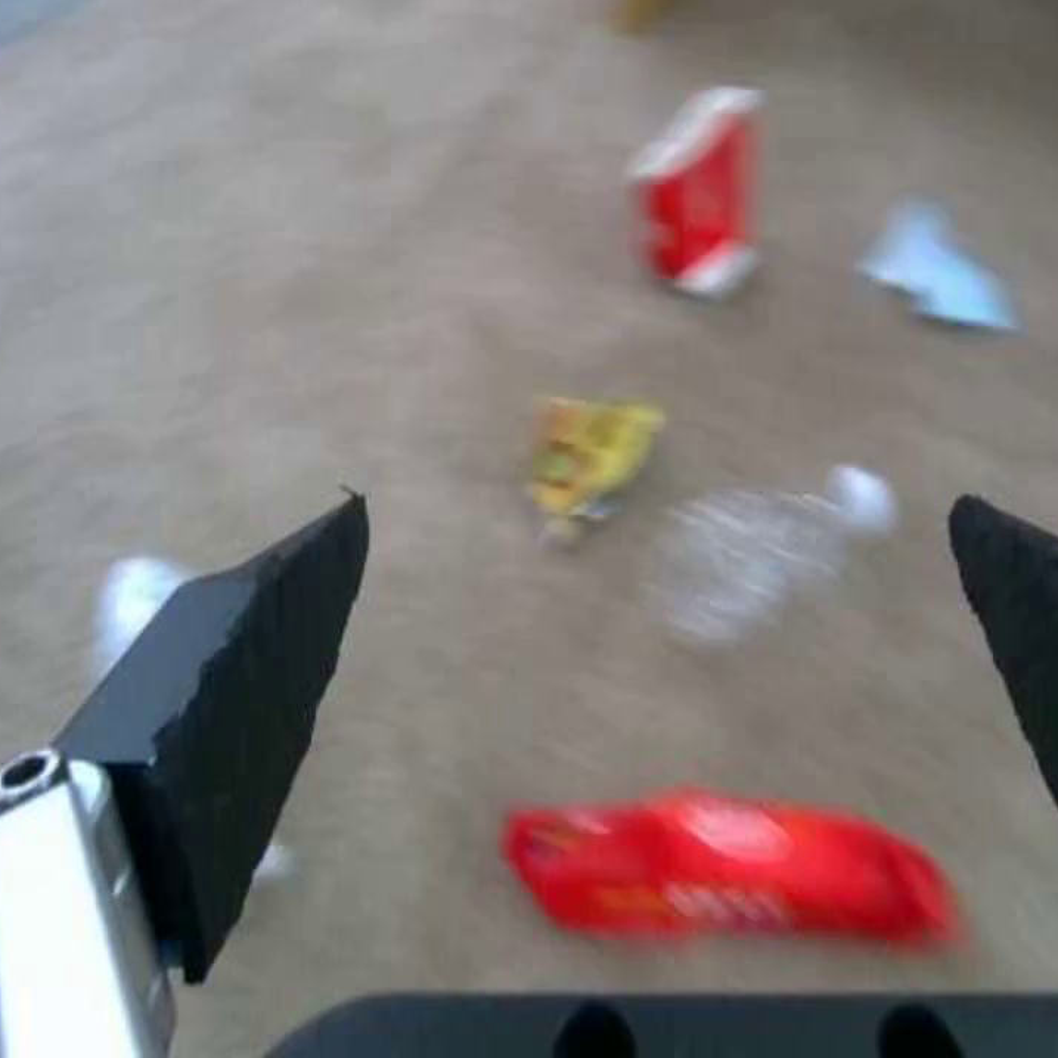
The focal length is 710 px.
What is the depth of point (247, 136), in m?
0.674
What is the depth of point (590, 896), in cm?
32.7
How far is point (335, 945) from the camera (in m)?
0.331
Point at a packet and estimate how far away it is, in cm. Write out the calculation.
Pixel: (731, 865)
Edge pixels: (507, 860), (945, 877)
Size in the image = √((945 − 507)² + (877 − 860)²) = 438 px
Physical size ≈ 21.1 cm
Depth = focal length × physical size ÷ size in the image = 710 × 21.1 ÷ 438 = 34.2 cm
